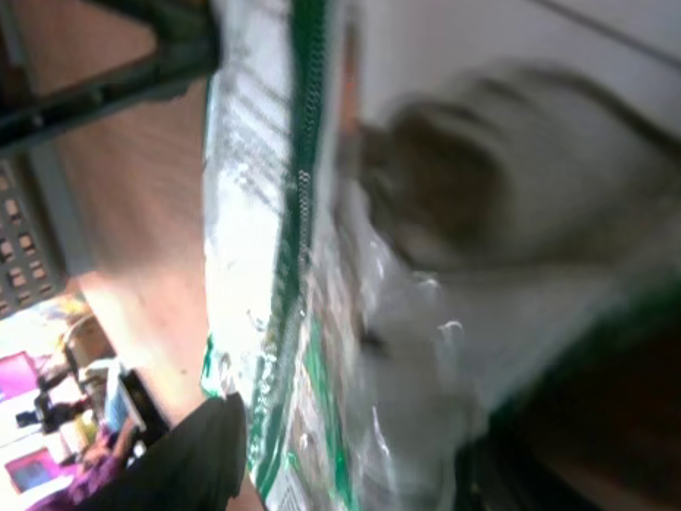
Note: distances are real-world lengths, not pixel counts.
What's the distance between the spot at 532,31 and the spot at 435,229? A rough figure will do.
3 cm.
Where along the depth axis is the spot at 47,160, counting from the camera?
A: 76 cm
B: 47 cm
B
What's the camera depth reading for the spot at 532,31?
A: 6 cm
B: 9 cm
A
